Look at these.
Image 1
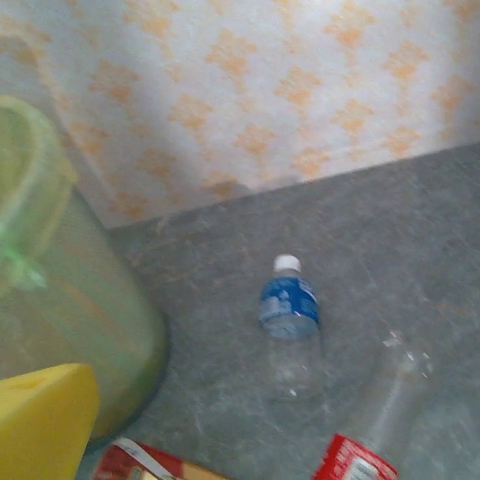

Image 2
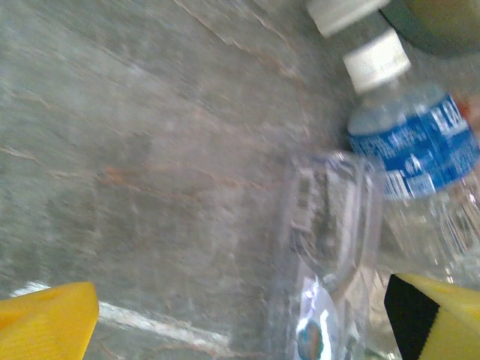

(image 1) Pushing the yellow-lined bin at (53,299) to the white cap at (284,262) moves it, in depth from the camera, farther
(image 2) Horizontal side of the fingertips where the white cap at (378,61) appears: right
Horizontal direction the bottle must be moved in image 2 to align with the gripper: left.
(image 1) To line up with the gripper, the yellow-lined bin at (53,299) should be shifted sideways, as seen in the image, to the right.
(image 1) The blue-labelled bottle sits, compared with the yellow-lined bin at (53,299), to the right in the photo.
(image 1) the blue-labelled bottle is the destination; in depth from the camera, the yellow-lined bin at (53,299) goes farther
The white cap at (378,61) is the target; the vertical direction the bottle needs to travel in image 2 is up.
